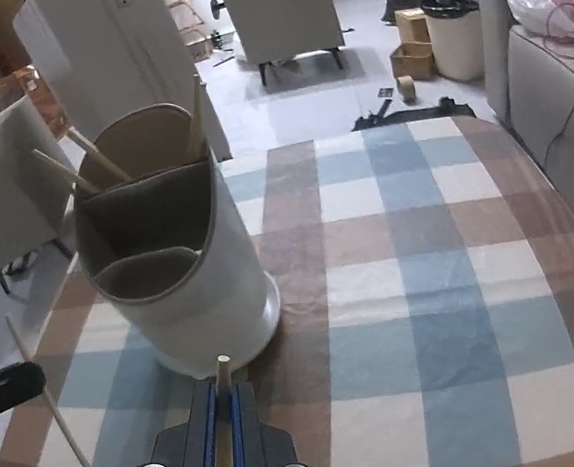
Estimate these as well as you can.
Query: Let me check the distance from the point at 330,198 to the point at 413,242.
[1] 7.7 inches
[2] 24.9 inches
[3] 13.8 inches
[4] 4.3 inches
Result: 4
Query: Quick one: depth of the point at 195,161?
[1] 19.0 inches
[2] 9.6 inches
Result: 2
Query: i need the depth for the point at 330,198
[1] 11.3 inches
[2] 16.6 inches
[3] 24.4 inches
[4] 7.7 inches
Result: 2
